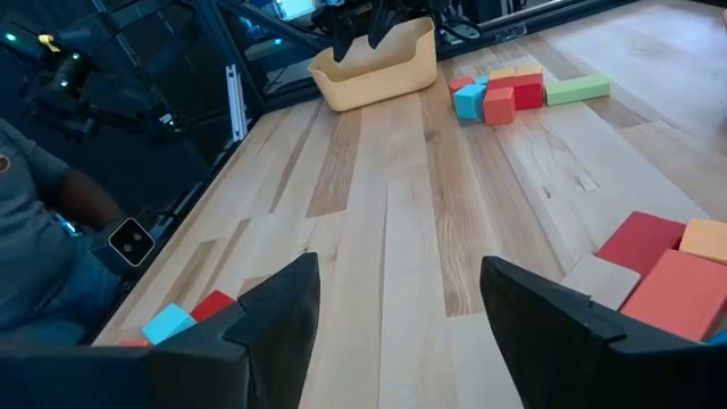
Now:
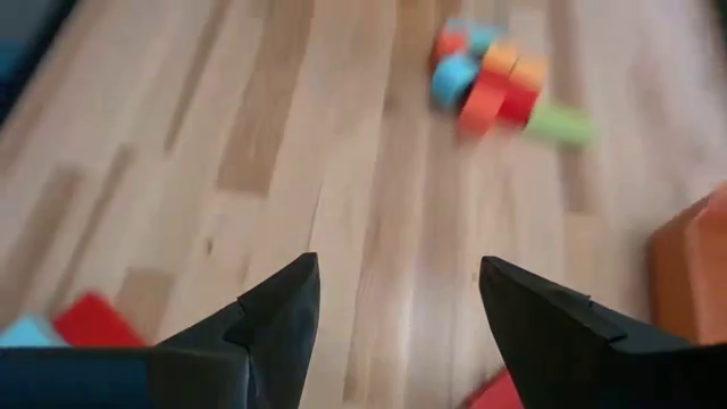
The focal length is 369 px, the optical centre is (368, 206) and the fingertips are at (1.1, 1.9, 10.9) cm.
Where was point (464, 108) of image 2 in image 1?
[484, 107]
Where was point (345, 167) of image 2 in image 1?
[405, 174]
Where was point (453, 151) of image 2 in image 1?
[492, 136]
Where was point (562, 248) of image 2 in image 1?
[631, 146]
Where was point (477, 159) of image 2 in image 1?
[514, 133]
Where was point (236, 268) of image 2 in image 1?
[327, 254]
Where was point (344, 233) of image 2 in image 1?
[414, 206]
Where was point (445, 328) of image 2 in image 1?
[534, 233]
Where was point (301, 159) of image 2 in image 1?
[369, 182]
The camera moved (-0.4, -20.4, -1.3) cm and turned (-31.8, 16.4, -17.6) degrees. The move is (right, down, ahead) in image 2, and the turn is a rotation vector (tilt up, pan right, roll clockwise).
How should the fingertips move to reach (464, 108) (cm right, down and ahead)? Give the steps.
In image 1: (484, 107)
Lens distortion: small
Without the rotation = (484, 107) rotated by (31.8, -16.4, 17.6) degrees = (462, -121)
Shift in y = -121 - 108 = -229 px
Pixels from centre = -121 - 206 = -327 px
Depth = (focal length * move down - pixels from centre * move ahead) / shift = (369 * (-20.4) - (-327) * (-1.3)) / (-229) = (-7527.6 - 425.1) / (-229) = -7952.7 / (-229) = 34.7 cm
Right of the camera = (x - centre x) * depth / focal length = (464 - 368) * 34.7 / 369 = 9.0 cm
Down from the camera = (y - centre y) * depth / focal length = (108 - 206) * 34.7 / 369 = -9.2 cm
Offset = (right, down, depth) - fingertips = (9.0, -9.2, 34.7) - (1.1, 1.9, 10.9) = (7.9, -11.1, 23.8) cm
Between the fingers? no
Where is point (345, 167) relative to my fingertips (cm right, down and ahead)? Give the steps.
In image 1: (405, 174)
Lens distortion: small
Without the rotation = (405, 174) rotated by (31.8, -16.4, 17.6) degrees = (341, -70)
Shift in y = -70 - 167 = -237 px
Pixels from centre = -70 - 206 = -276 px
Depth = (focal length * move down - pixels from centre * move ahead) / shift = (369 * (-20.4) - (-276) * (-1.3)) / (-237) = (-7527.6 - 358.8) / (-237) = -7886.4 / (-237) = 33.3 cm
Right of the camera = (x - centre x) * depth / focal length = (345 - 368) * 33.3 / 369 = -2.1 cm
Down from the camera = (y - centre y) * depth / focal length = (167 - 206) * 33.3 / 369 = -3.5 cm
Offset = (right, down, depth) - fingertips = (-2.1, -3.5, 33.3) - (1.1, 1.9, 10.9) = (-3.2, -5.4, 22.4) cm
Between the fingers? no
